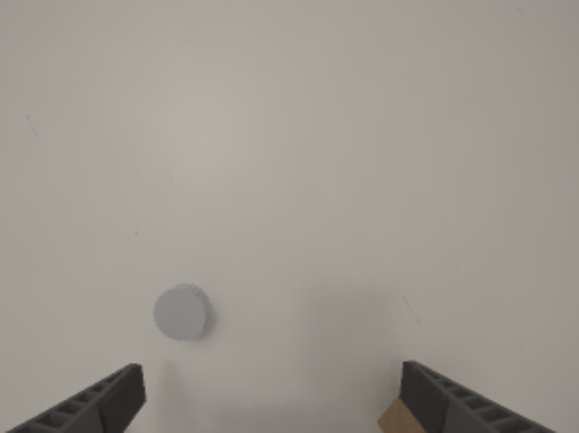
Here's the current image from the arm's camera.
The gripper's remaining advance to be level with the cap at <182, 312> is 1.8 cm.
If you compare the spot at <177, 399> and the spot at <564, 35>, the one nearest the gripper jaws is the spot at <177, 399>.
The horizontal offset in the image from the tool tip to the cap at <182, 312> is 3.9 cm to the left.
In this camera frame, the fingers aim at the cap at <182, 312> once they move up.
